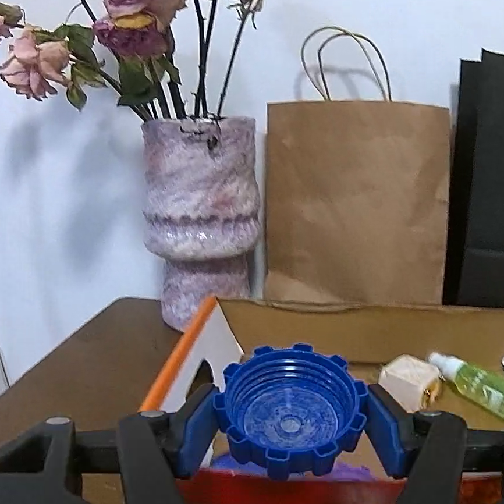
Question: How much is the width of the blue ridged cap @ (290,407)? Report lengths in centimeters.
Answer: 5.0cm

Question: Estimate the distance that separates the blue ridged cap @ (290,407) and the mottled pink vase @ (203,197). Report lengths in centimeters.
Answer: 31.1cm

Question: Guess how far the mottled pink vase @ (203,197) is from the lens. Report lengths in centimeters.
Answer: 41.8cm

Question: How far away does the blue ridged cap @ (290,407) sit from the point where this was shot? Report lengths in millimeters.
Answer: 150mm

